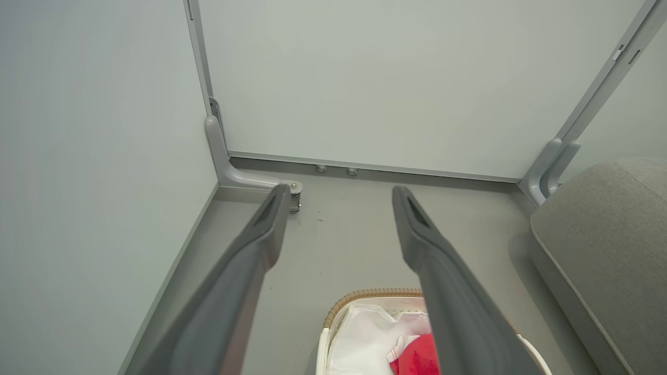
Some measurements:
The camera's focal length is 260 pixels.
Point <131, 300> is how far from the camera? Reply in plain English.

34.3 centimeters from the camera.

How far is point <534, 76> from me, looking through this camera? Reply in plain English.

Roughly 59.8 centimeters.

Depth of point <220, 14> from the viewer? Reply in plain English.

Its depth is about 50.7 centimeters.

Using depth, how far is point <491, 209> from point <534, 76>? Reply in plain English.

Somewhere around 39.3 centimeters.

